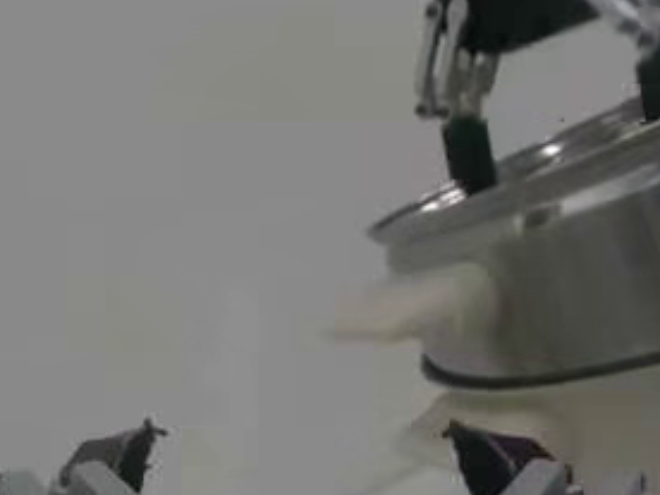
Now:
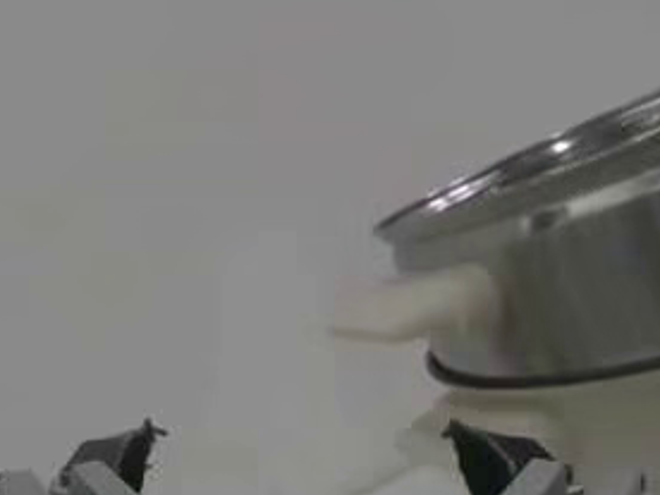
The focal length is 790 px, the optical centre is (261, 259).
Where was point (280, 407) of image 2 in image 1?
[280, 415]
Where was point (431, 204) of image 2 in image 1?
[424, 207]
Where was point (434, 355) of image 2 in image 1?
[428, 357]
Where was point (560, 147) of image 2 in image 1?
[551, 149]
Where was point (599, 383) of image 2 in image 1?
[595, 381]
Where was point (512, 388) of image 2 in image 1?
[510, 388]
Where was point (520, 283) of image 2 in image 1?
[515, 282]
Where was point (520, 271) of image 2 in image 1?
[515, 270]
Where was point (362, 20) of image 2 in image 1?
[354, 27]
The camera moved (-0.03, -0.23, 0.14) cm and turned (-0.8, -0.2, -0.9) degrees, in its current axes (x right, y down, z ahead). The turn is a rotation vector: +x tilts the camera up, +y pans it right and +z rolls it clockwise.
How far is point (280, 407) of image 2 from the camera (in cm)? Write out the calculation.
Same point in image 1: (280, 415)
Lens distortion: small
With the camera's turn undone = (280, 415) rotated by (0.8, 0.2, 0.9) degrees = (280, 404)
Shift in y = 404 - 407 = -3 px, too small to triangulate
Depth by eye ~ 64.9 cm
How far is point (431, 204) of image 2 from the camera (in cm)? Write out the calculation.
Same point in image 1: (424, 207)
Lens distortion: small
With the camera's turn undone = (424, 207) rotated by (0.8, 0.2, 0.9) degrees = (428, 198)
Shift in y = 198 - 204 = -6 px, too small to triangulate
Depth by eye ~ 43.4 cm
